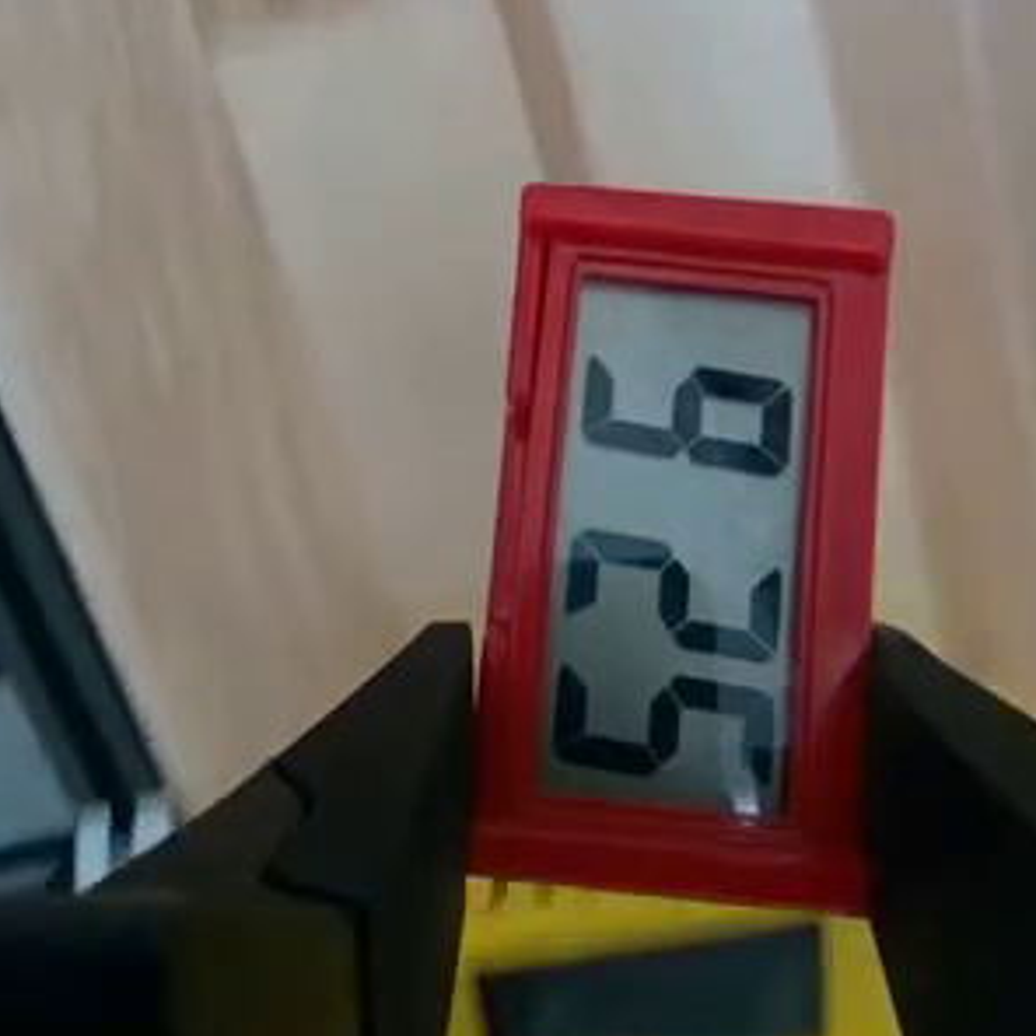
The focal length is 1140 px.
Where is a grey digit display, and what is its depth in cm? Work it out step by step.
Location: (694, 358)
Edges: (659, 804), (697, 291)
Size in the image = sqrt((697 - 659)^2 + (804 - 291)^2) = 514 px
True size: about 4.3 cm
Distance = focal length * true size / size in the image = 1140 * 4.3 / 514 = 9.5 cm
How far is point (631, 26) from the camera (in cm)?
16.5
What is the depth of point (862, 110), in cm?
16.8
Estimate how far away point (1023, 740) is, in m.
0.081
